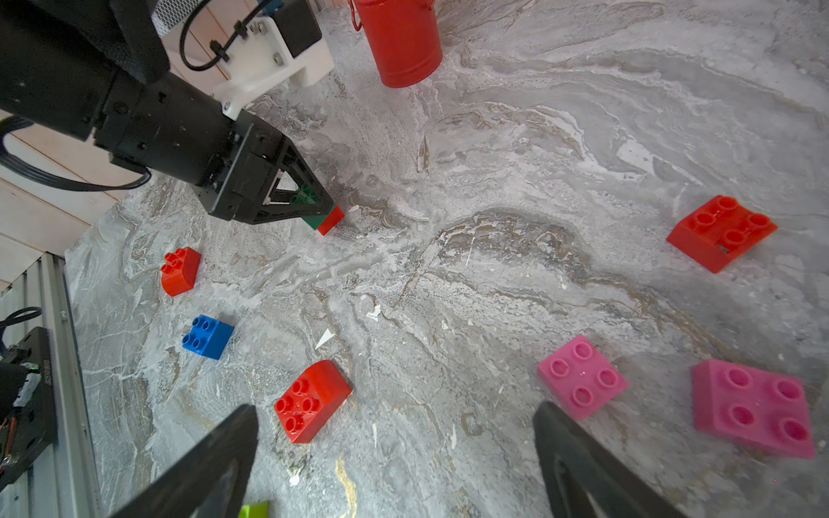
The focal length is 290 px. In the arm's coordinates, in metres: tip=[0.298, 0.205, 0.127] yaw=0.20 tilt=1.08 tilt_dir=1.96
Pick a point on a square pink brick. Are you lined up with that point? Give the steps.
Square pink brick: at (582, 375)
Spot straight below the gripper: (459, 441)
Gap right in the image ≈ 0.076 m
Gap up in the image ≈ 0.028 m
Image right, in the arm's axes = (cos(yaw), sin(yaw)) = (cos(0.20), sin(0.20)) = (0.980, 0.199)
Image up, in the arm's axes = (-sin(yaw), cos(yaw)) = (-0.199, 0.980)
Move = gap right * image right + gap up * image up = 0.076 * (0.980, 0.199) + 0.028 * (-0.199, 0.980) = (0.069, 0.043) m
New position = tip + move = (0.298, 0.205) + (0.069, 0.043) = (0.367, 0.248) m
Length of the move = sqrt(0.069^2 + 0.043^2) = 0.081 m
Lined up (within 0.02 m)? 0.081 >= 0.02, so no
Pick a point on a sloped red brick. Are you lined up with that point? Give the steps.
Sloped red brick: at (721, 232)
Spot straight below the gripper: (459, 441)
Gap right in the image ≈ 0.173 m
Gap up in the image ≈ 0.100 m
Image right, in the arm's axes = (cos(yaw), sin(yaw)) = (cos(0.20), sin(0.20)) = (0.980, 0.199)
Image up, in the arm's axes = (-sin(yaw), cos(yaw)) = (-0.199, 0.980)
Move = gap right * image right + gap up * image up = 0.173 * (0.980, 0.199) + 0.100 * (-0.199, 0.980) = (0.150, 0.132) m
New position = tip + move = (0.298, 0.205) + (0.150, 0.132) = (0.448, 0.337) m
Length of the move = sqrt(0.150^2 + 0.132^2) = 0.200 m
Lined up (within 0.02 m)? 0.200 >= 0.02, so no
